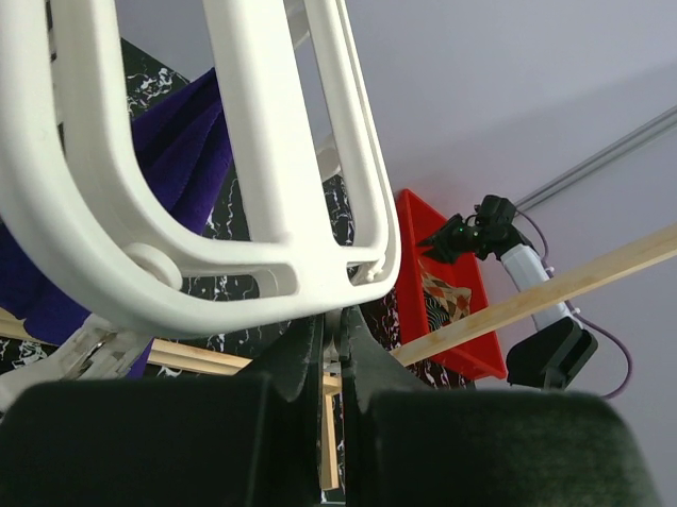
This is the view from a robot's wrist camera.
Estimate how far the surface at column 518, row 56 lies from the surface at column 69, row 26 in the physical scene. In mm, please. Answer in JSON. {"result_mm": 888}
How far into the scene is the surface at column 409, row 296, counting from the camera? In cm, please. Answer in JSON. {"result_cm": 88.4}
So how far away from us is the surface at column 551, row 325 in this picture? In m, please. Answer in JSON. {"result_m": 0.655}
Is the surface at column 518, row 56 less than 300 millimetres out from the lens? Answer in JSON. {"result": false}
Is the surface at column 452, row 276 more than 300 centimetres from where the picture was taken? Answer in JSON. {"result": false}
